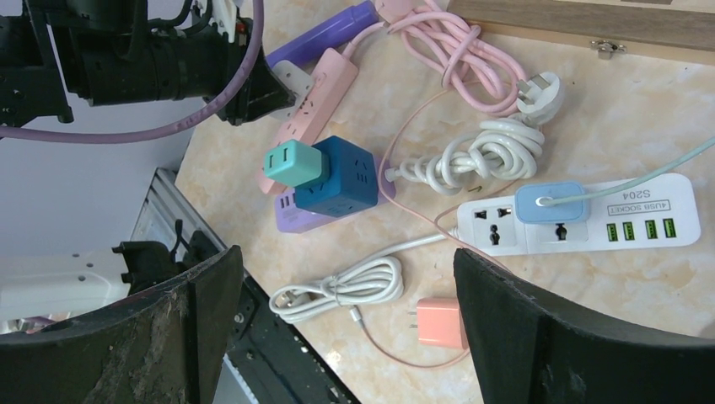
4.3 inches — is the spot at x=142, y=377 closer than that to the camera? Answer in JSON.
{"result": true}
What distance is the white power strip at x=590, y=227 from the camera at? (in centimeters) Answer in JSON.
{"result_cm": 26.3}
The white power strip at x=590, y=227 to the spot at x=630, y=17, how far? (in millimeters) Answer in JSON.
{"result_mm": 159}
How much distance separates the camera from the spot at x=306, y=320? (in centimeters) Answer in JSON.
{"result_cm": 45.7}
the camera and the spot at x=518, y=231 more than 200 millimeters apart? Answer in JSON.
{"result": true}
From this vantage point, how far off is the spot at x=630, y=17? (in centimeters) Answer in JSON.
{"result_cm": 26.6}
